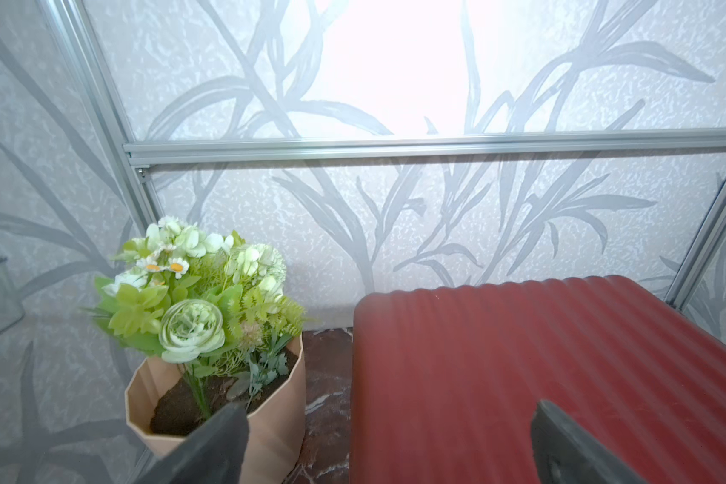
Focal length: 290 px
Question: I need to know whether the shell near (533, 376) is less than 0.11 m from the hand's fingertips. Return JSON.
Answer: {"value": false}

